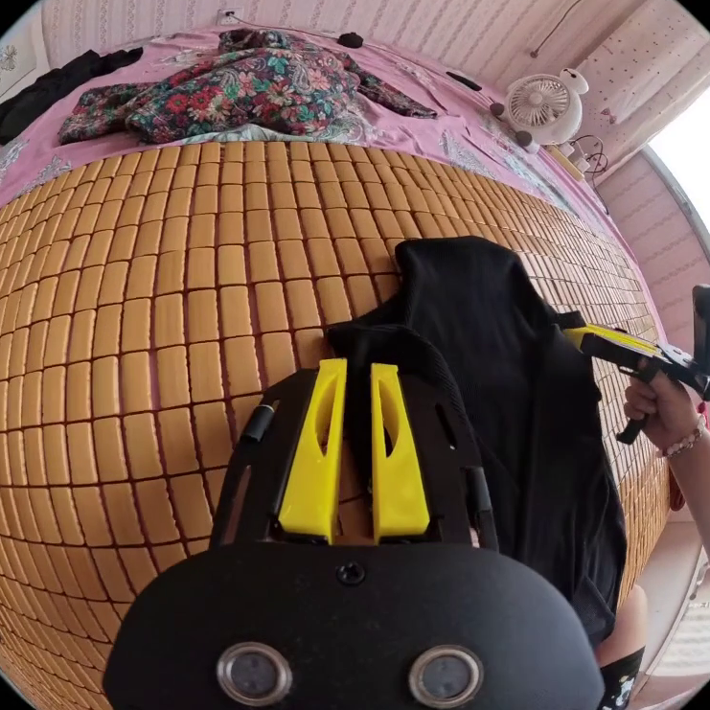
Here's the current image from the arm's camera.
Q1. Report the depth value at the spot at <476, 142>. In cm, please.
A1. about 45.3 cm

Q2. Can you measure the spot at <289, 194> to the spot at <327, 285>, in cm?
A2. about 11.6 cm

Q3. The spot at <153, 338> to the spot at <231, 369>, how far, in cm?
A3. about 6.5 cm

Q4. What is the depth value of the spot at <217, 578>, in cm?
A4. about 4.1 cm

